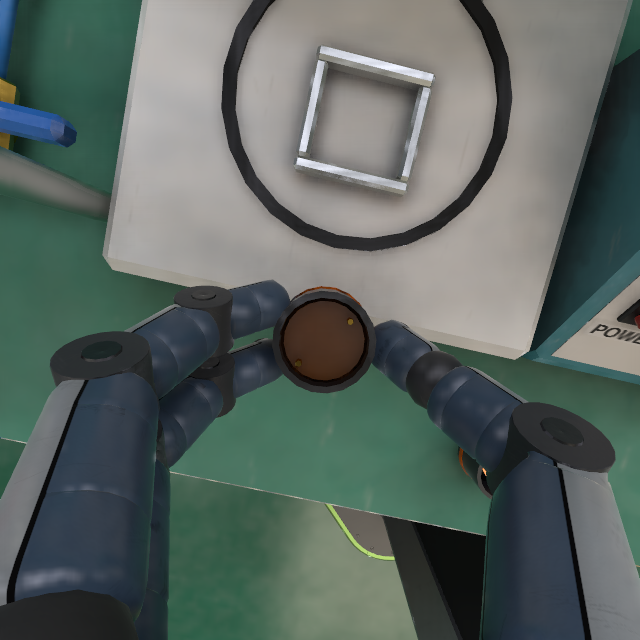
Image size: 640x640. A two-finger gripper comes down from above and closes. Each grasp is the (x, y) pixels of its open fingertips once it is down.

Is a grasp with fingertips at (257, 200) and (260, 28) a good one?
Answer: No

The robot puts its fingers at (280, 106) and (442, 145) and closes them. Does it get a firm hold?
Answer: Yes

